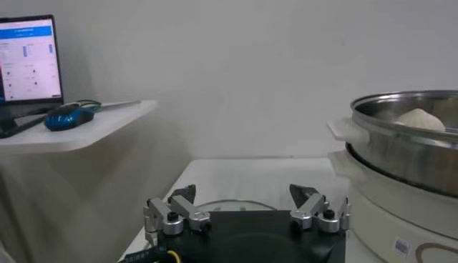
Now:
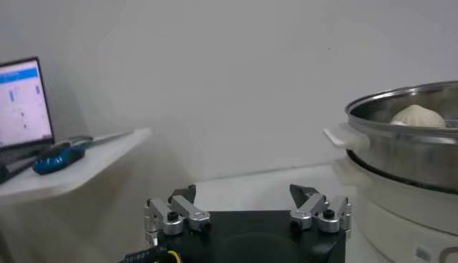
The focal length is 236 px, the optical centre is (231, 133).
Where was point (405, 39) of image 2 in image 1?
[422, 43]
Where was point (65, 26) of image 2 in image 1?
out of view
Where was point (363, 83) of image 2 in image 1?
[373, 83]
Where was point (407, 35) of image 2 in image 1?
[425, 39]
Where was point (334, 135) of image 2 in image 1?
[336, 128]
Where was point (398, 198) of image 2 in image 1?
[388, 193]
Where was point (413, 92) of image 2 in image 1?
[419, 97]
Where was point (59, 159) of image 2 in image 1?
[70, 118]
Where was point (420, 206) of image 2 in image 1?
[406, 203]
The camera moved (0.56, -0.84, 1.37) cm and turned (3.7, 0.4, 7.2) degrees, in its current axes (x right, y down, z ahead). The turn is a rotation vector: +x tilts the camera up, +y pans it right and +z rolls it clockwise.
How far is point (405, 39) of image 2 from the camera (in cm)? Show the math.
Same point in image 1: (422, 43)
Lens distortion: small
With the camera's turn undone = (422, 43) rotated by (-3.7, -0.4, -7.2) degrees = (403, 38)
Disparity in x = 403 - 405 = -2 px, too small to triangulate
Depth ~ 58.6 cm
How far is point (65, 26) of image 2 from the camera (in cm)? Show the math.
Same point in image 1: out of view, so can't triangulate
Depth ~ 66.6 cm
